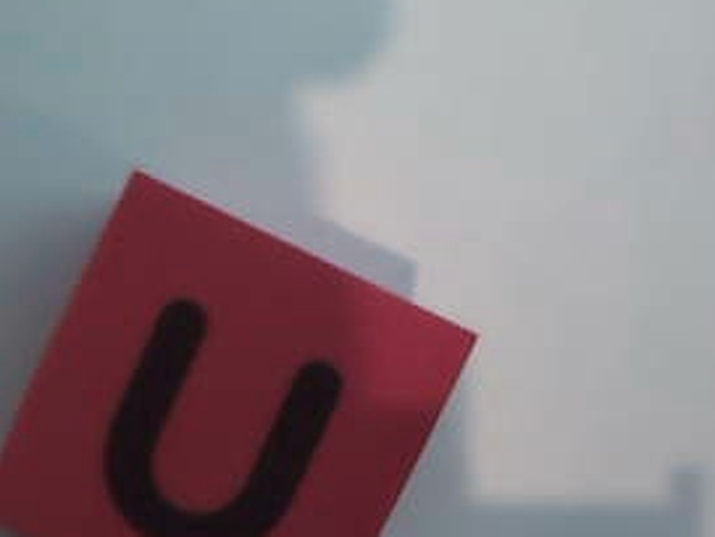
Find the depth of the surface at [479, 393].
Roughly 21 centimetres.
How far does the camera sit from the surface at [492, 301]?
I'd say 21 centimetres.
So how far away from us is the surface at [450, 385] in this picture?
16 centimetres from the camera.
which is nearer, the surface at [329, 364] or the surface at [450, 238]
The nearer one is the surface at [329, 364].
i need the depth for the surface at [151, 461]
The surface at [151, 461] sits about 15 centimetres away.
The surface at [135, 309] — depth?
Around 15 centimetres.
How far are the surface at [479, 393] and the surface at [329, 364] from each other?
They're about 6 centimetres apart.
